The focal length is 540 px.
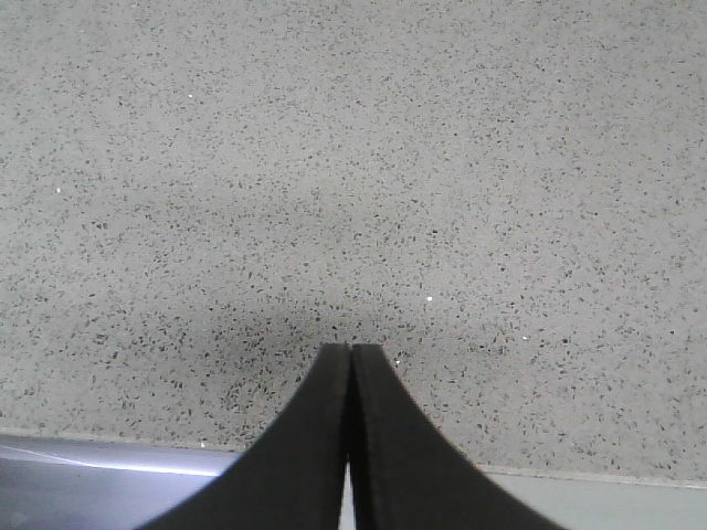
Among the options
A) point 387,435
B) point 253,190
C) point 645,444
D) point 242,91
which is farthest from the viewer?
point 242,91

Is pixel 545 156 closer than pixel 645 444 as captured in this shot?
No

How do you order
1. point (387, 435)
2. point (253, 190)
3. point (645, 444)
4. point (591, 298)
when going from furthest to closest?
point (253, 190) > point (591, 298) > point (645, 444) > point (387, 435)

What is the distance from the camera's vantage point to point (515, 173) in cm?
34.8

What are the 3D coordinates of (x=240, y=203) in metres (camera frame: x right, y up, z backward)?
(-0.067, 0.030, -0.334)

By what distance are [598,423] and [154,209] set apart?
276mm

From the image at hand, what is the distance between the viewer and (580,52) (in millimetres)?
394

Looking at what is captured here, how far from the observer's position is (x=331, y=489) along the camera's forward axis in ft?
0.213

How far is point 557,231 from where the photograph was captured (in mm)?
330

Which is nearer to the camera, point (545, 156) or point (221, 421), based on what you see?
point (221, 421)

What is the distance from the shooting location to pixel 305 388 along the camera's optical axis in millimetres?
93

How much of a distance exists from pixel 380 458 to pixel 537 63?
378 mm

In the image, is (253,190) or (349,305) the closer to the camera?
(349,305)

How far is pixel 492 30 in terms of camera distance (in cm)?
40.1

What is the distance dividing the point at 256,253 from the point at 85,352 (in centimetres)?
10.5

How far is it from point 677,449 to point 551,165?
0.177 meters

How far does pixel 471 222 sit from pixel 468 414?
4.49 inches

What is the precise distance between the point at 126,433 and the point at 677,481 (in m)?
0.278

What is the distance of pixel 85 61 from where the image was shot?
379mm

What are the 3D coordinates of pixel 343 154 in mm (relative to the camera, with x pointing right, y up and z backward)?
(-4, 64, -352)

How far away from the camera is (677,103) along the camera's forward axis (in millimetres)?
376

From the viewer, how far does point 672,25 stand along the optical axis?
1.337 feet

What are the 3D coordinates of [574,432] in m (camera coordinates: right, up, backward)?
(0.115, -0.092, -0.281)
